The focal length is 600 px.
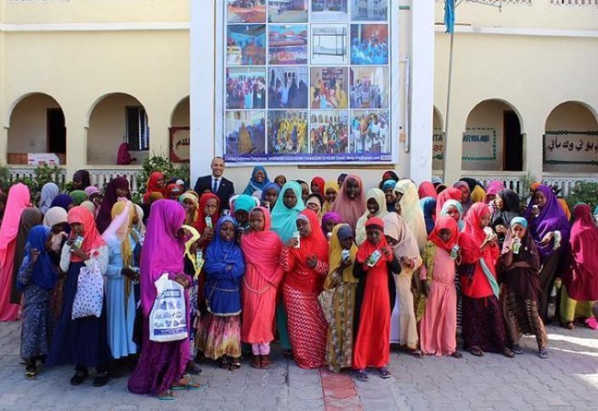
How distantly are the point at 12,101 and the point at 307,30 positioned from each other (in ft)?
30.1

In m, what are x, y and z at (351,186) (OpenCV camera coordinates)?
(0.55, -0.20, 6.28)

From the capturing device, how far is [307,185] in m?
7.84

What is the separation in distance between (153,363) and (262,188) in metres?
3.61

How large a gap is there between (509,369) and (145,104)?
36.5 feet

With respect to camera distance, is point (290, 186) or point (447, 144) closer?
point (290, 186)

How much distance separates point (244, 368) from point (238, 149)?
3935 mm

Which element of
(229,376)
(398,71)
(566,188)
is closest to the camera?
(229,376)

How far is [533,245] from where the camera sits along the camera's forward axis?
19.5ft

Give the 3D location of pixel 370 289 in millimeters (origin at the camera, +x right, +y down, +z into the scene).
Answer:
(618, 728, 5137)

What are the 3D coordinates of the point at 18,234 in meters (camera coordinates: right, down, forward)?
(-3.27, 0.34, 6.95)

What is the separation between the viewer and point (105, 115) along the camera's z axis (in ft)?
51.2

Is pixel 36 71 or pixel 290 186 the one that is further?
pixel 36 71

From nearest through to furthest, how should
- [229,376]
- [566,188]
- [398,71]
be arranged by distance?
1. [229,376]
2. [398,71]
3. [566,188]

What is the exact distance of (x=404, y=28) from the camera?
27.9ft

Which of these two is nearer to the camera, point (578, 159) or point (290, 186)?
point (290, 186)

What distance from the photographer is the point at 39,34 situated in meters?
14.0

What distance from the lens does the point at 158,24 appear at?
13859 millimetres

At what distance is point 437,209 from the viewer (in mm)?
6555

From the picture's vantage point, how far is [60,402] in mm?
4562

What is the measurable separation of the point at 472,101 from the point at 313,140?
6.87 metres

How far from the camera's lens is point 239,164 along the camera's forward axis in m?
8.51

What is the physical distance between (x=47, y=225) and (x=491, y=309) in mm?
4208
